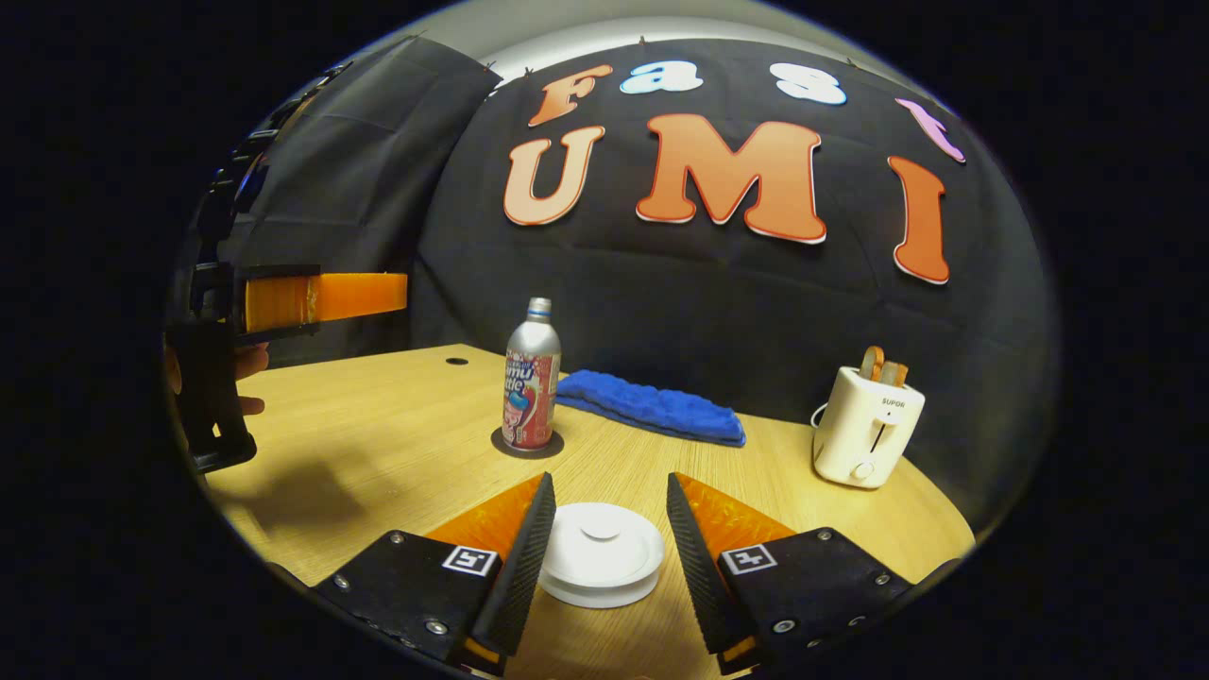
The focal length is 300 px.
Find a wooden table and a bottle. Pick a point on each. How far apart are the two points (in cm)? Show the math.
Wooden table: pixel (379, 444), depth ≈ 27.4 cm
Bottle: pixel (530, 383), depth ≈ 32.9 cm
Difference across the image ≈ 21.4 cm
Depth difference = 32.9 − 27.4 = 5.5 cm
Total distance = √(difference across the image² + depth difference²) = √(21.4² + 5.5²) = 22.1 cm
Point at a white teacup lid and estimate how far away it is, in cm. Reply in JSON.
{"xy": [601, 552], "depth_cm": 13.2}
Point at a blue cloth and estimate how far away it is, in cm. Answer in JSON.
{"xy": [653, 407], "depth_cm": 50.9}
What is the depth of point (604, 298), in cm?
64.2
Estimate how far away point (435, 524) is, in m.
0.186
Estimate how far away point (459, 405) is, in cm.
44.2
